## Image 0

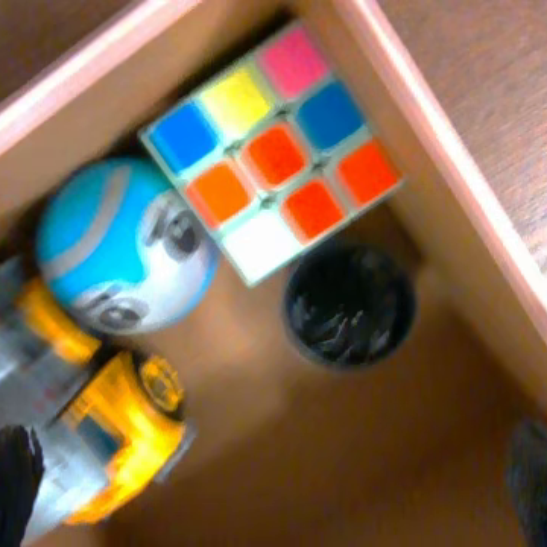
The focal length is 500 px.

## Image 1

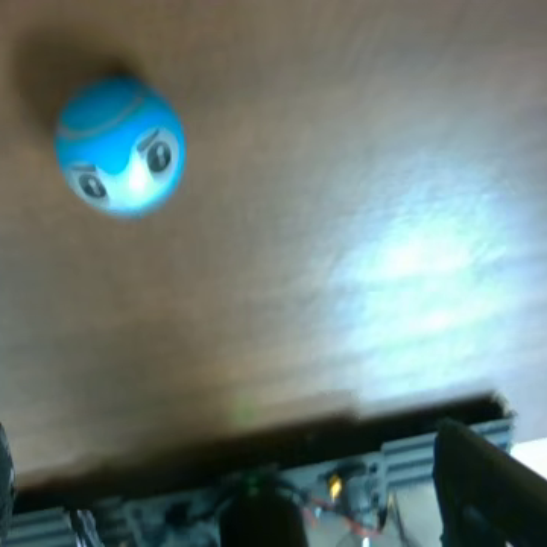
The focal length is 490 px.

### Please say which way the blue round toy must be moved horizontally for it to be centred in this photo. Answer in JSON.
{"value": "right"}

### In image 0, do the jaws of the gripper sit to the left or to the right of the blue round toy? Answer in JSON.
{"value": "right"}

